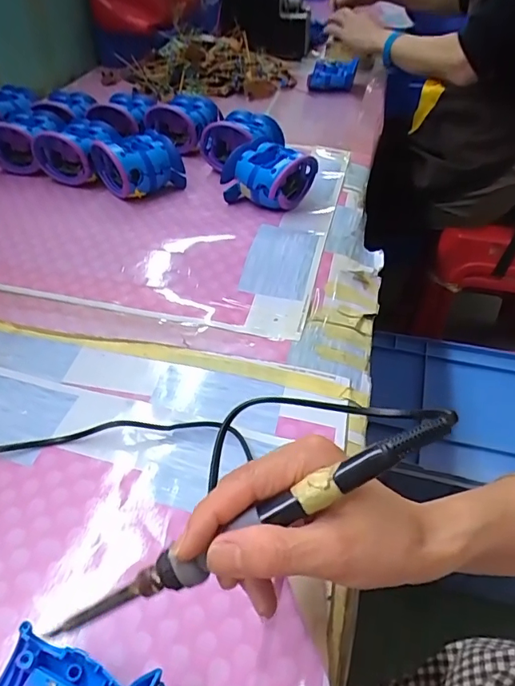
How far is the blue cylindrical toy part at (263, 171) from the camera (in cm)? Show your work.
Edge pixels: (220, 173), (317, 173)
Physical size parallel to the image plane ≈ 11.8 cm
Apparent size = 317 - 220 = 97 px
Focal length ≈ 500 px
Distance = focal length × physical size / apparent size = 500 × 11.8 / 97 = 60.8 cm
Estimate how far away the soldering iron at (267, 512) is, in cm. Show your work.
Edge pixels: (44, 637), (423, 410)
Physical size parallel to the image plane ≈ 20.0 cm
Apparent size = √((423 - 44)² + (637 - 410)²) = 442 px
Distance = focal length × physical size / apparent size = 500 × 20.0 / 442 = 22.6 cm
